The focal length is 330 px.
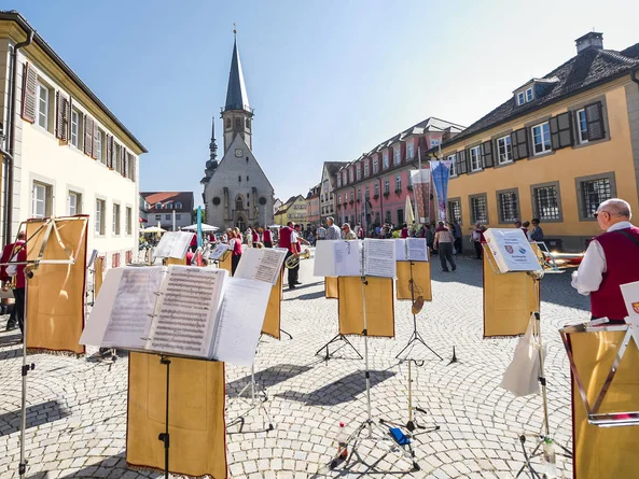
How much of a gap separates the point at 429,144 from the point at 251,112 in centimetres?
3515

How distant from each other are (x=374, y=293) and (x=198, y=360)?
3.29m

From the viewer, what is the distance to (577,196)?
15.7m

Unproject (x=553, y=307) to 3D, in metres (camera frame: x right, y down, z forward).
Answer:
(5.33, 1.54, 7.63)

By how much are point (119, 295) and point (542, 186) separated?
20346 mm

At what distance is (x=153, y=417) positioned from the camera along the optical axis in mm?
2432

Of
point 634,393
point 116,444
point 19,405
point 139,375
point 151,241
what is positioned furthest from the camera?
point 151,241

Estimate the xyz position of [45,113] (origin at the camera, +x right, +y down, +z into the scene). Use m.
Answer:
(-8.20, -3.78, 10.00)

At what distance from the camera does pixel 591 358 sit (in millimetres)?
2024

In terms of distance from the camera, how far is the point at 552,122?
16564 millimetres

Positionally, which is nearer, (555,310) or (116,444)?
(116,444)

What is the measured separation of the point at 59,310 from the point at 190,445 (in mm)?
2319

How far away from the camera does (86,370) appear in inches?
188

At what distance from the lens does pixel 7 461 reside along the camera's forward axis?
2.80 meters

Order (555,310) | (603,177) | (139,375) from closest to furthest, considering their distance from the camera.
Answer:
1. (139,375)
2. (555,310)
3. (603,177)

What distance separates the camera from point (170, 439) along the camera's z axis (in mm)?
2358

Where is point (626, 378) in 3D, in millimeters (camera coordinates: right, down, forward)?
(1800, 814, 1963)

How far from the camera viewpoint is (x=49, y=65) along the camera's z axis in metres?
9.84

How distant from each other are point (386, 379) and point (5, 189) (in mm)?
9894

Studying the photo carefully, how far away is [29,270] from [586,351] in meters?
4.16

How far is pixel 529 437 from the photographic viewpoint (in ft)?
9.80

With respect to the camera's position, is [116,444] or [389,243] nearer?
[116,444]
